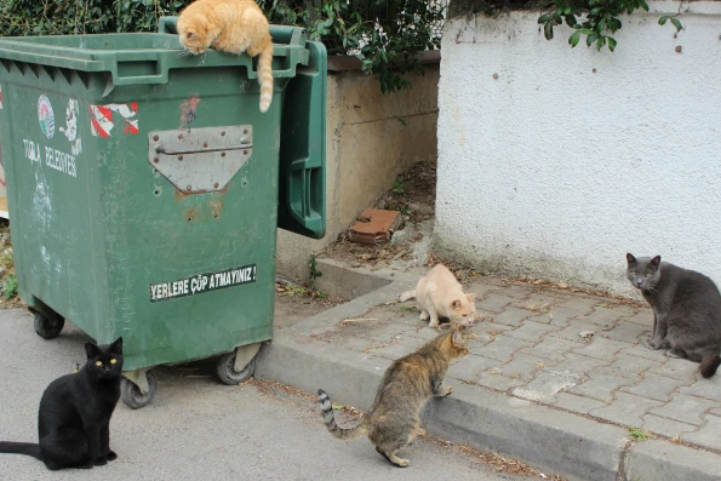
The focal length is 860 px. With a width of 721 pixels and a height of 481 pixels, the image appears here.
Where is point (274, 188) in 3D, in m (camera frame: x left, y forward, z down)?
(0.44, 4.41, -0.27)

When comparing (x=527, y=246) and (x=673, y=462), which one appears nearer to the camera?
(x=673, y=462)

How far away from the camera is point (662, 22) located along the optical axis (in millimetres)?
4558

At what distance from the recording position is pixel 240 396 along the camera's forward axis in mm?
4480

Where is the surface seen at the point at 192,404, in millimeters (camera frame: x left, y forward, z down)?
(858, 4376, 832)

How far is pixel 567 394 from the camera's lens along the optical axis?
388 centimetres

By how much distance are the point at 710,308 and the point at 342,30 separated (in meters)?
3.00

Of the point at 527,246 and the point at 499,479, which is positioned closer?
the point at 499,479

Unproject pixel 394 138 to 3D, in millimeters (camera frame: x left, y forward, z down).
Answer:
(-262, 6599, -786)

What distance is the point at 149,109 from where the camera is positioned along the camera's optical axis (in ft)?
12.7

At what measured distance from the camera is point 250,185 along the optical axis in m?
4.29

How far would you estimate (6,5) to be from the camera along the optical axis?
764 cm

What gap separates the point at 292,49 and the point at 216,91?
0.48 meters

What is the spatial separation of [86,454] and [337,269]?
2488 millimetres

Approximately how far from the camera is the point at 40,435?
3.68 meters

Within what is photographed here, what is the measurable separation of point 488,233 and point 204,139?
7.30 feet

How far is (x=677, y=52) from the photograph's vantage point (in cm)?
461

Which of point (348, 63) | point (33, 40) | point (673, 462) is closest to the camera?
point (673, 462)

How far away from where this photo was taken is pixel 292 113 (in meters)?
4.61

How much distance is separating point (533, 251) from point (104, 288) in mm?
2687

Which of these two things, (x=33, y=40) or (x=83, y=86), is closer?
(x=83, y=86)

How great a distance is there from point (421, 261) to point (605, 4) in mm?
2064

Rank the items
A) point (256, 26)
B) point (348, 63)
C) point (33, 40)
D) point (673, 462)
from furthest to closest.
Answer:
point (348, 63) → point (33, 40) → point (256, 26) → point (673, 462)
